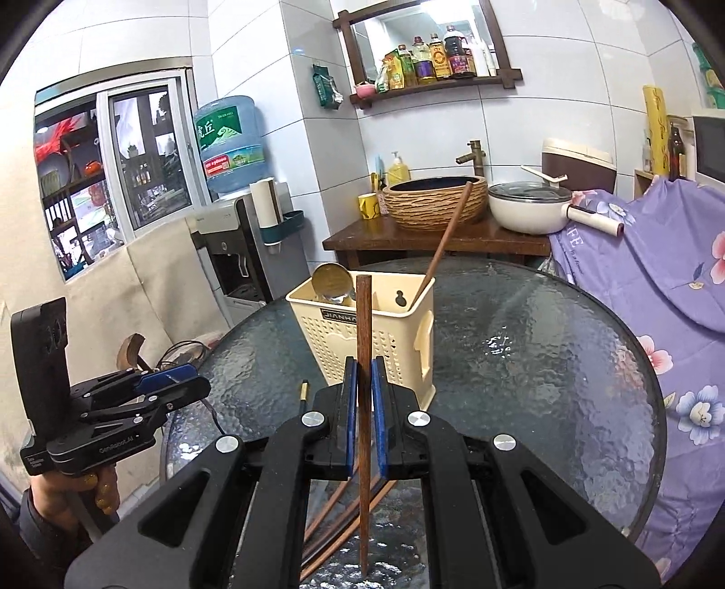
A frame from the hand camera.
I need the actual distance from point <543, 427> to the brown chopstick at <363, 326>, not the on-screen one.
Straight-line distance, point <543, 427> to the brown chopstick at <363, 326>: 26.9 centimetres.
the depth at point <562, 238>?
Measured from the camera, point <562, 238> is 63.6 centimetres away.
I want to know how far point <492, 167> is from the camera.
Looking through the camera, point <492, 167> is about 100.6 centimetres away.
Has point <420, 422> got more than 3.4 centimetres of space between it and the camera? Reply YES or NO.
YES
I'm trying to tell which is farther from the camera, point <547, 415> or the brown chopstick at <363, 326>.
Measured from the camera, the farther of point <547, 415> and the brown chopstick at <363, 326> is point <547, 415>.
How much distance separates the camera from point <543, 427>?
The distance from the camera to point <543, 427> is 23.6 centimetres.
